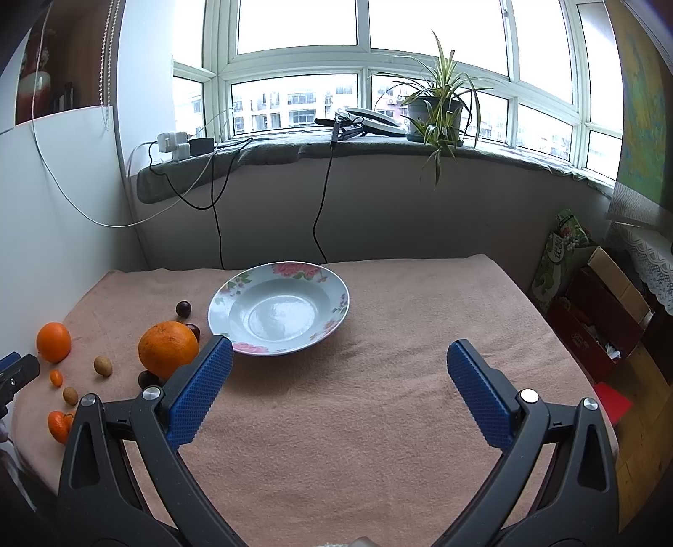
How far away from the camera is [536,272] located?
0.667m

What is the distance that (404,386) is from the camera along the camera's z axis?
23.5 centimetres

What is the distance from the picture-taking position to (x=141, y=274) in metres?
0.420

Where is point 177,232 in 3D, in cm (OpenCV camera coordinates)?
(-38.8, -8.0, 53.5)

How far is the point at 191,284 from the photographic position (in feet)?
1.292

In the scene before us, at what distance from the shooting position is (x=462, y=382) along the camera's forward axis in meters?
0.088

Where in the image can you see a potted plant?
[437,114]

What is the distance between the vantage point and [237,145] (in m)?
0.528

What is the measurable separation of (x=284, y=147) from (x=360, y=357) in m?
0.413

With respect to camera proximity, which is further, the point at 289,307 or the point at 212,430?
the point at 289,307

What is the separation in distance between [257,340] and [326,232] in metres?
0.322

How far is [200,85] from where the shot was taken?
2.830ft

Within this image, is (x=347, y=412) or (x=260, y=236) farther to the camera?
(x=260, y=236)

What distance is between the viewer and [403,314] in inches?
12.96

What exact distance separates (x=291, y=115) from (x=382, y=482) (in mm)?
1384

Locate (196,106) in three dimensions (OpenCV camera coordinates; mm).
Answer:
(-644, -723, 880)

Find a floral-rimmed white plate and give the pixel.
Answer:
(341, 290)

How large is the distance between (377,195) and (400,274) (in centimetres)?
20.1

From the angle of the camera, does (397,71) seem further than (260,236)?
Yes
